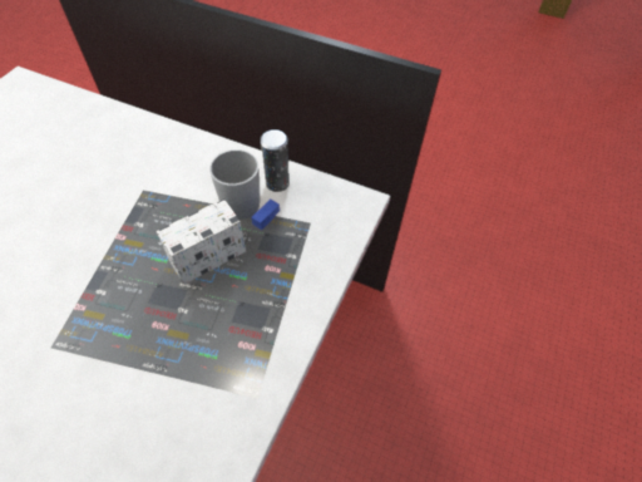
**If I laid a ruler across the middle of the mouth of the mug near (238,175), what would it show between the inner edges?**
roughly 9 cm

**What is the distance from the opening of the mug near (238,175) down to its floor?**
roughly 11 cm

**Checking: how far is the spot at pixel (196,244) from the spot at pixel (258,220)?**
roughly 16 cm

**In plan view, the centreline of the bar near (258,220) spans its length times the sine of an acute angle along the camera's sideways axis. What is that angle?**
roughly 34 degrees

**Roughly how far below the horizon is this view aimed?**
roughly 55 degrees

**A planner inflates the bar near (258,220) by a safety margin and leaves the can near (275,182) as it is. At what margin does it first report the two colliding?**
roughly 4 cm

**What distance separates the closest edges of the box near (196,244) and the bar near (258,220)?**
roughly 4 cm

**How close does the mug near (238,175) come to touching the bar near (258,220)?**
roughly 1 cm

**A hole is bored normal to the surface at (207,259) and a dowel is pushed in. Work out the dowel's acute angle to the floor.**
roughly 0 degrees

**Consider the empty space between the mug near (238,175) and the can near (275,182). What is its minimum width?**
roughly 2 cm

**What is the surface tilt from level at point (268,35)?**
roughly 90 degrees

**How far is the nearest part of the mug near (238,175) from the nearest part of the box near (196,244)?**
roughly 2 cm

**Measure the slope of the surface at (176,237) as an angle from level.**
roughly 0 degrees

